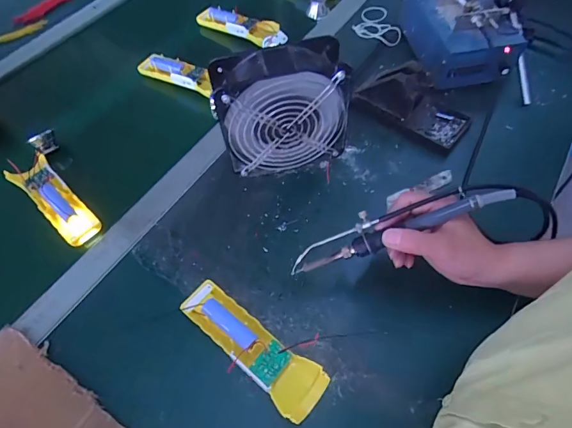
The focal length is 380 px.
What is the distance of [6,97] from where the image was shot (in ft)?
3.69

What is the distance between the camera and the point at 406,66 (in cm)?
51.0

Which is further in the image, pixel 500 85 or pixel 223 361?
pixel 500 85

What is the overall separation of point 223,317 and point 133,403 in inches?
4.52

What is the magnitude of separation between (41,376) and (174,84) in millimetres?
429

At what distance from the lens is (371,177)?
48.5 cm

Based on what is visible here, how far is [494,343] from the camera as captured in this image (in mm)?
290

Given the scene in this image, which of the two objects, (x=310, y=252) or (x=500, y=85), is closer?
(x=310, y=252)

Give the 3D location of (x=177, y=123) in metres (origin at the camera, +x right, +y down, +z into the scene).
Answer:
(-0.370, -0.309, 1.285)

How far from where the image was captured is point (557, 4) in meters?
0.56

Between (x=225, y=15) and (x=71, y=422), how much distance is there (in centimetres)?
62.4

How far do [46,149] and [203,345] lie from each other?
0.37m

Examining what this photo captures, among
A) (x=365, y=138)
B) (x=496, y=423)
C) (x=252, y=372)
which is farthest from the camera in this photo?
(x=365, y=138)

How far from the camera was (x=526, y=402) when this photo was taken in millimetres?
234

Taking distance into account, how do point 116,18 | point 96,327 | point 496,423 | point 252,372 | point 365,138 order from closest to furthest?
point 496,423, point 252,372, point 96,327, point 365,138, point 116,18

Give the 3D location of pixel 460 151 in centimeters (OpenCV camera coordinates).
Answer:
(24.9, -9.0, 53.9)

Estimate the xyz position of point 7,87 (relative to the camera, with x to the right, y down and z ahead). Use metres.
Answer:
(-0.818, -0.373, 1.106)

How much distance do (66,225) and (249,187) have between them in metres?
0.22

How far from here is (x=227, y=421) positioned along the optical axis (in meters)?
0.35

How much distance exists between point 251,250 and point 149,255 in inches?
4.68

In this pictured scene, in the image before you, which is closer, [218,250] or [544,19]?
[218,250]

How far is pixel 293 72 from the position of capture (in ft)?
1.23

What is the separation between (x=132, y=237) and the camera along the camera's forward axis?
1.494 feet
